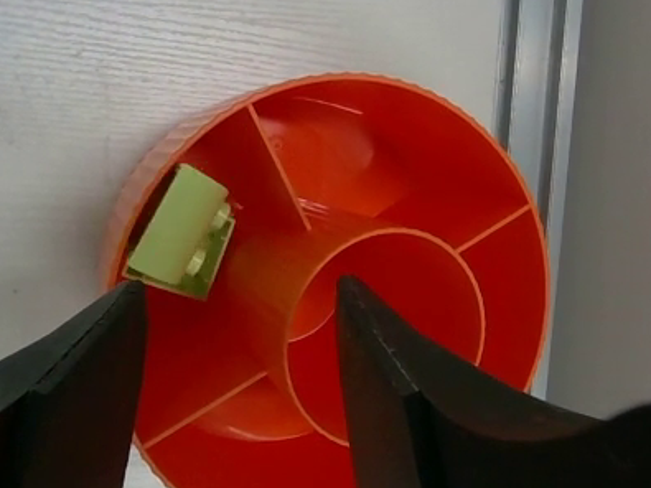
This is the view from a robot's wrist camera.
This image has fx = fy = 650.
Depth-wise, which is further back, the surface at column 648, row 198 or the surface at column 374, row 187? the surface at column 648, row 198
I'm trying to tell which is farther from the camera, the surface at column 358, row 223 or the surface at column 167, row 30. the surface at column 167, row 30
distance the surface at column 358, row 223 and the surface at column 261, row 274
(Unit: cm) 3.3cm
